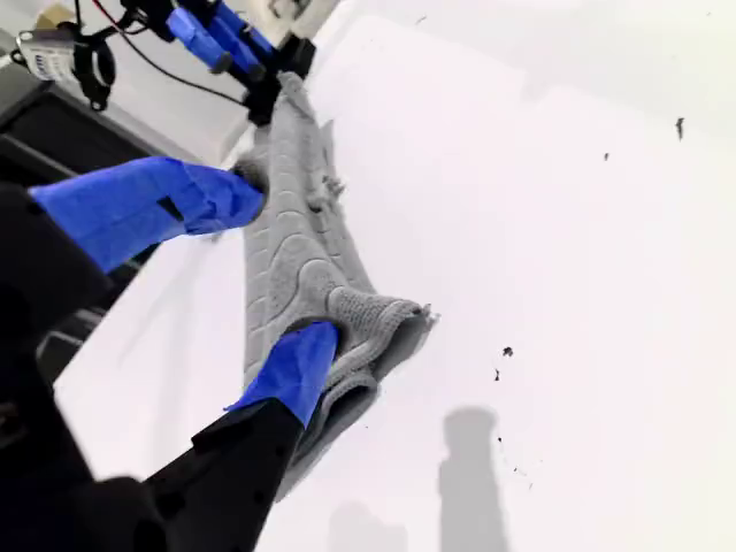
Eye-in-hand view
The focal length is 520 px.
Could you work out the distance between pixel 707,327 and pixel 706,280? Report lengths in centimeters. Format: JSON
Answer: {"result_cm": 1.3}
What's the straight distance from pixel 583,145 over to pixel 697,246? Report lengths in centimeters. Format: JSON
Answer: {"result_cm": 6.0}
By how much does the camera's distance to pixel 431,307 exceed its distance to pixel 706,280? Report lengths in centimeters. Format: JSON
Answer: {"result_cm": 7.3}
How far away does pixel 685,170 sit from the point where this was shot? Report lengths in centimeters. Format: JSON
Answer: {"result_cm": 14.8}
